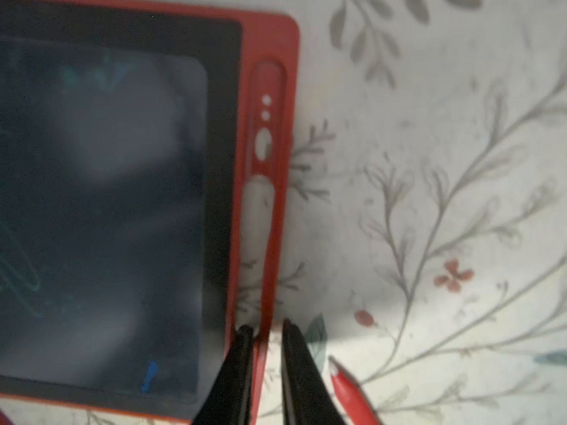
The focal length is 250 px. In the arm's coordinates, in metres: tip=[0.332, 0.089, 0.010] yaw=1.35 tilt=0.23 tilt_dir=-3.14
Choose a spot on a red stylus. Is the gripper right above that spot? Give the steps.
Red stylus: at (356, 405)
Where the gripper would land: (273, 338)
Error right in the picture: about 0.033 m
Error up in the picture: about -0.028 m
Picture right, in the arm's axes = (cos(yaw), sin(yaw)) = (cos(1.35), sin(1.35)) = (0.219, 0.976)
Picture up, in the arm's axes = (-sin(yaw), cos(yaw)) = (-0.976, 0.219)
Move = error right * picture right + error up * picture up = 0.033 * (0.219, 0.976) + (-0.028) * (-0.976, 0.219) = (0.035, 0.026) m
Target = tip + move = (0.332, 0.089) + (0.035, 0.026) = (0.367, 0.115) m
Length of the move = sqrt(0.035^2 + 0.026^2) = 0.044 m
Lined up (within 0.02 m)? 0.044 >= 0.02, so no
